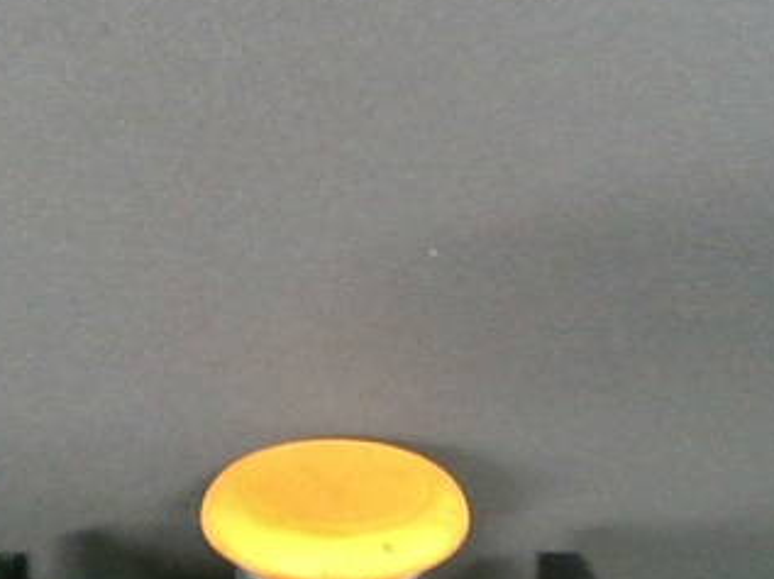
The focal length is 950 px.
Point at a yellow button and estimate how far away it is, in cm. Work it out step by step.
Location: (316, 514)
Edges: (201, 516), (467, 516)
Span in pixels = 467 - 201 = 266 px
Real span ≈ 3.9 cm
Distance = focal length * real span / span in pixels = 950 * 3.9 / 266 = 13.9 cm
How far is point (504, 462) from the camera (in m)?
0.158
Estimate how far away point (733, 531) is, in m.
0.160
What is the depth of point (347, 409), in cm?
15.7
